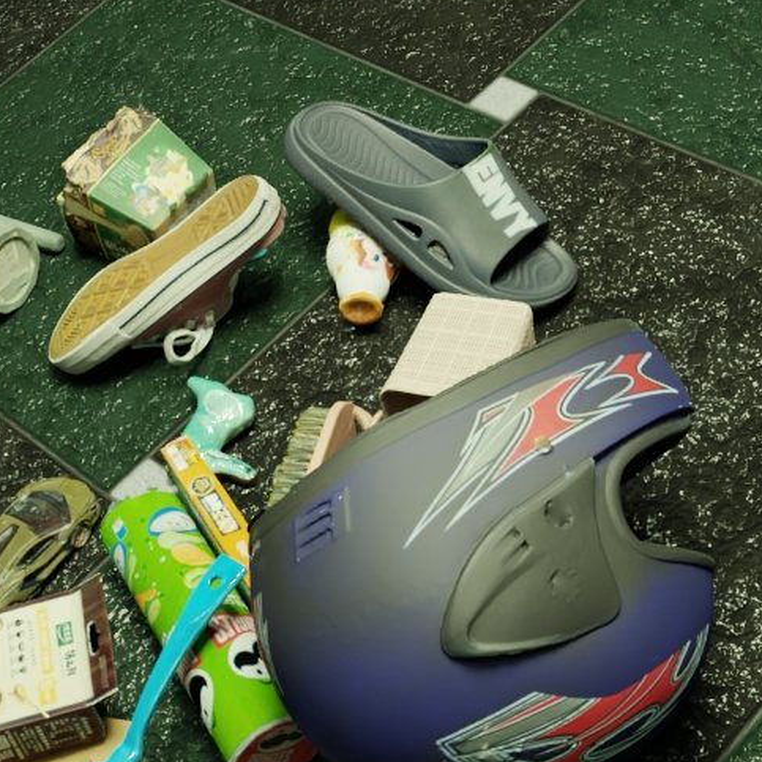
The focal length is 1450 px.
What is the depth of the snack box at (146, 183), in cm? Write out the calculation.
Edges: (78, 247), (187, 144)
Actual size across the view ≈ 13.2 cm
Size in the image = √((187 - 78)² + (247 - 144)²) = 150 px
Depth = focal length × actual size / size in the image = 1450 × 13.2 / 150 = 127.6 cm
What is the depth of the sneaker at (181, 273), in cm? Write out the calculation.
Edges: (56, 368), (285, 210)
Actual size across the view ≈ 23.2 cm
Size in the image = √((285 - 56)² + (368 - 210)²) = 278 px
Depth = focal length × actual size / size in the image = 1450 × 23.2 / 278 = 121.0 cm
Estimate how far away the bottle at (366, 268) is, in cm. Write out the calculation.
Edges: (342, 210), (374, 323)
Actual size across the view ≈ 9.7 cm
Size in the image = √((374 - 342)² + (323 - 210)²) = 117 px
Depth = focal length × actual size / size in the image = 1450 × 9.7 / 117 = 120.2 cm
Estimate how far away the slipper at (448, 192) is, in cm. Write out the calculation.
Edges: (326, 101), (558, 301)
Actual size across the view ≈ 24.3 cm
Size in the image = √((558 - 326)² + (301 - 101)²) = 306 px
Depth = focal length × actual size / size in the image = 1450 × 24.3 / 306 = 115.1 cm
